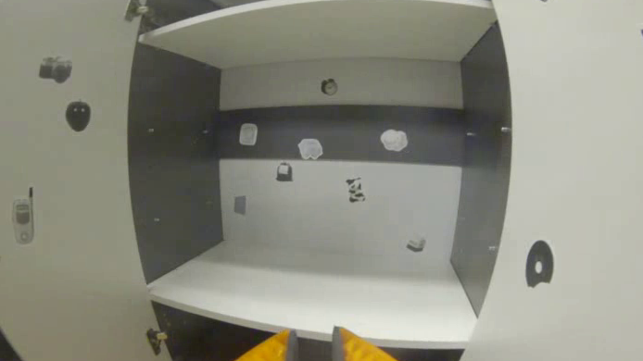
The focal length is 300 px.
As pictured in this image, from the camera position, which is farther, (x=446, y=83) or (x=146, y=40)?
(x=446, y=83)

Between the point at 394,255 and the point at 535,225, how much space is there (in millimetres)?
381

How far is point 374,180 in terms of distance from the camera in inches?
20.97

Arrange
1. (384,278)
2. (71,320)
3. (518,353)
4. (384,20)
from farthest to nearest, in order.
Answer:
(384,278) > (384,20) > (71,320) > (518,353)

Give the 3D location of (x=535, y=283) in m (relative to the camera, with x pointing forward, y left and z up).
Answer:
(0.158, -0.154, -0.078)

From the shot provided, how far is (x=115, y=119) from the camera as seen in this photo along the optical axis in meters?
0.315

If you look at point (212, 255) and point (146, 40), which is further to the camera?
point (212, 255)

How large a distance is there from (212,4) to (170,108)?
0.288 metres

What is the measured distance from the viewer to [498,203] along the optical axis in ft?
0.969

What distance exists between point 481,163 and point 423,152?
14.7 centimetres

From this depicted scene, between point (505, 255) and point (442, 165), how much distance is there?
303 mm

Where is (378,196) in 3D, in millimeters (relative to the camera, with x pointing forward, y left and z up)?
(534, -105, -33)

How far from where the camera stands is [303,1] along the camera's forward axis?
0.935 ft

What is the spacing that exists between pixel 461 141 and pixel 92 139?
0.567 meters

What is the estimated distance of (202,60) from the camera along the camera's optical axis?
1.616 feet

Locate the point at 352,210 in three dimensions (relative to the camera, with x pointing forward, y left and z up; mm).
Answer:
(546, -58, -63)

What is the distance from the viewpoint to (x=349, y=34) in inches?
15.21

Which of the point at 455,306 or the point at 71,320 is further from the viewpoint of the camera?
the point at 455,306

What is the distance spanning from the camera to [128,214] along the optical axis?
1.125ft

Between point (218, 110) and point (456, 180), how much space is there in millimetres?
489

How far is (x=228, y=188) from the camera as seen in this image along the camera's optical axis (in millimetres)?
593

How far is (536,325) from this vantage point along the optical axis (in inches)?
5.39

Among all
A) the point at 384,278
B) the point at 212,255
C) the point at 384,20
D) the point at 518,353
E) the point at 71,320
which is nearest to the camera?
the point at 518,353
